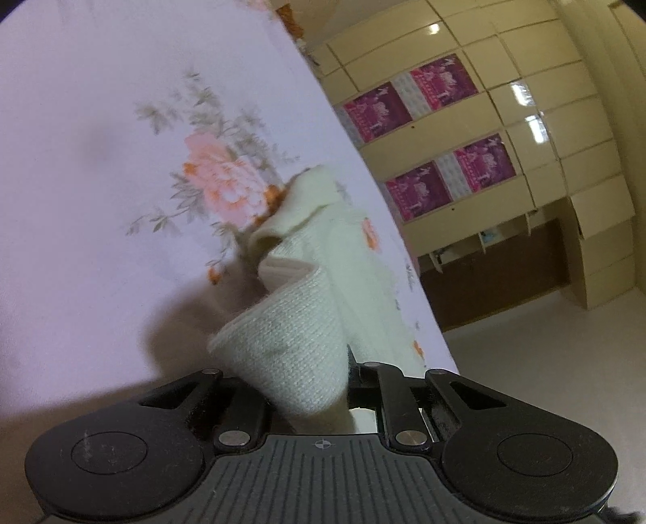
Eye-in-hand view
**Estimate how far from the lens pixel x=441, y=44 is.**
From the lens, pixel x=441, y=44 is about 1615 mm away.

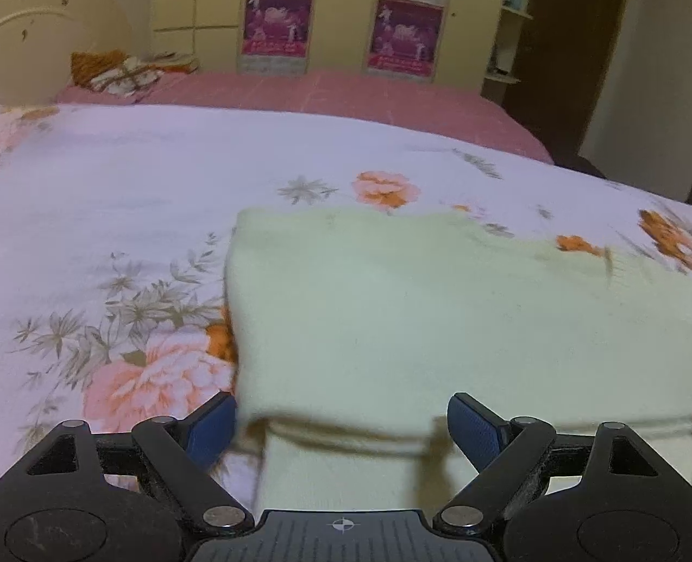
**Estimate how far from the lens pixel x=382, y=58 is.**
From the lens, pixel x=382, y=58 is about 2074 mm away.

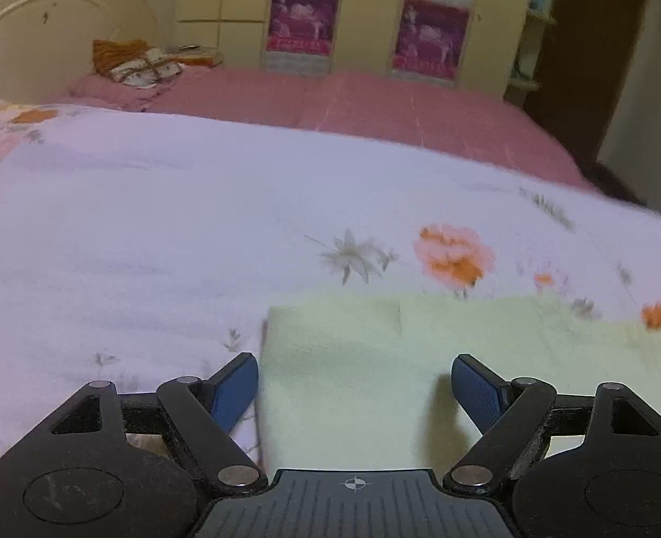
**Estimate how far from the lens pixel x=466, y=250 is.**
From the lens, pixel x=466, y=250 is about 238 mm away.

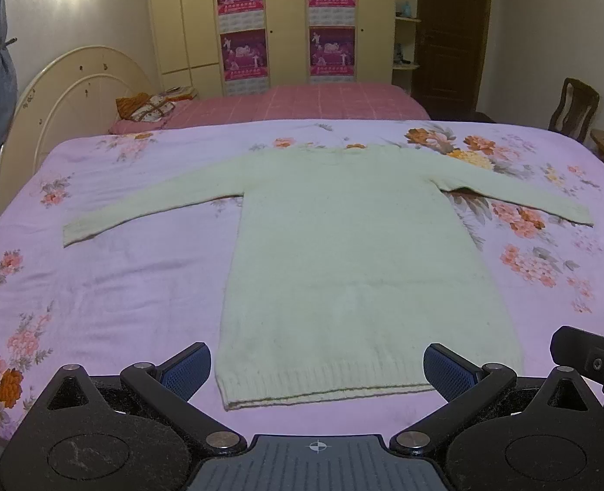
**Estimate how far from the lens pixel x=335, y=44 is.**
From the lens, pixel x=335, y=44 is about 2330 mm away.

